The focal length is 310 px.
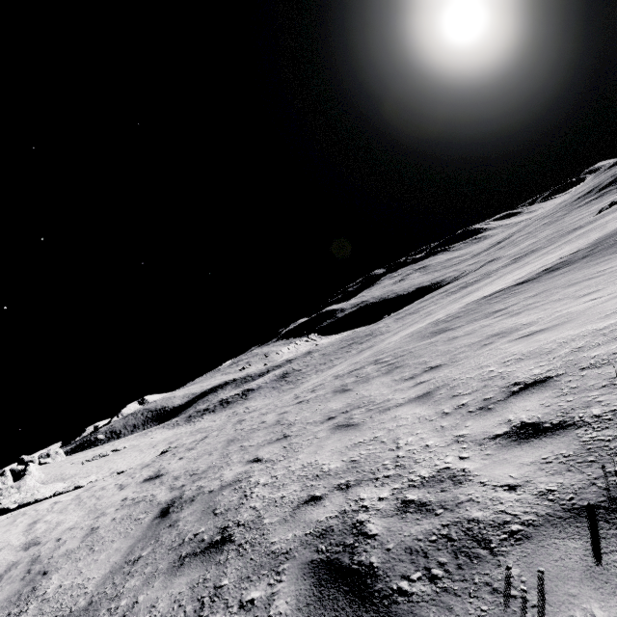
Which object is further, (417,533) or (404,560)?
(417,533)

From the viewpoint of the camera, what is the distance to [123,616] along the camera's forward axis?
339cm

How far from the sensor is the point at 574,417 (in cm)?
251

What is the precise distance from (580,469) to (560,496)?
0.87 feet

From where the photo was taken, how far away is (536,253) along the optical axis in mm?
55031

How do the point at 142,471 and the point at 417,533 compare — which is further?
the point at 142,471

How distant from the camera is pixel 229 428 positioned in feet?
49.2

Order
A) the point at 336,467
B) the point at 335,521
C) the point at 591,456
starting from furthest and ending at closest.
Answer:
the point at 336,467
the point at 335,521
the point at 591,456

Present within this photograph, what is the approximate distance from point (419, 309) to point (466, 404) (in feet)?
202

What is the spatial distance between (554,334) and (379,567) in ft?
15.6

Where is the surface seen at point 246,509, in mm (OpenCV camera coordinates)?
(-842, 2721, 4176)

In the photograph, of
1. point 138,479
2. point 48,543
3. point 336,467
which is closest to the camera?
point 336,467

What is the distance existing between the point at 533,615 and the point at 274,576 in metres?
1.98

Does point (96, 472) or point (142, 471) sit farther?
point (96, 472)

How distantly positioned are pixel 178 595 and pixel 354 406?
5.12 metres

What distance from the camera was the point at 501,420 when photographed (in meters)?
3.14

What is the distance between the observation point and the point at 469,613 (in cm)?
151

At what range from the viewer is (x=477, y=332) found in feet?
30.5

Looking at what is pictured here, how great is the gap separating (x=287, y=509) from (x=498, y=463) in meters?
2.30

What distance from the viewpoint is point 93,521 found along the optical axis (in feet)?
26.1

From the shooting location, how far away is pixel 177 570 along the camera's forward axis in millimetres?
3674

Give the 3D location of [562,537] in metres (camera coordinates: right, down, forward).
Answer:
(1.31, 1.18, 1.59)

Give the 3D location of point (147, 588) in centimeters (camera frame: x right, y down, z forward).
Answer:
(-191, 334, 367)
